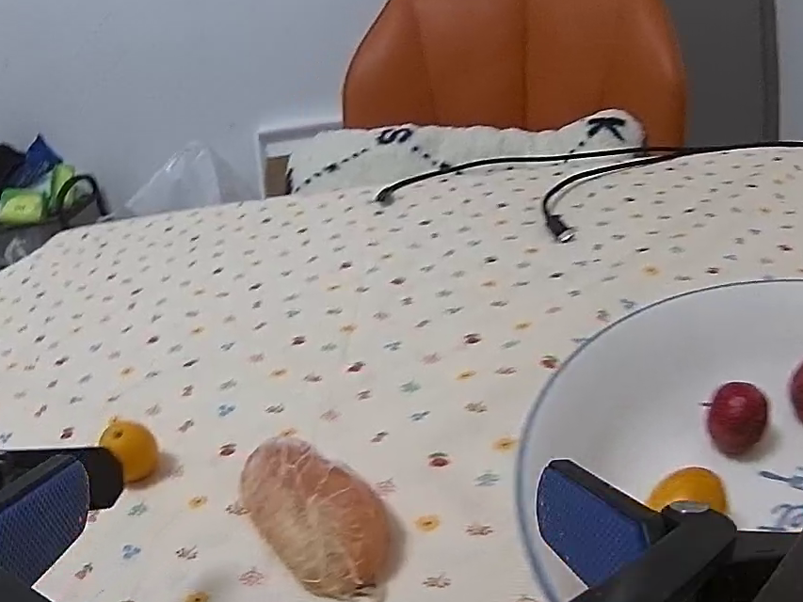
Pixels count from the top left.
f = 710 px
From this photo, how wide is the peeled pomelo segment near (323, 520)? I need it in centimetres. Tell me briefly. It measures about 3.9 cm.
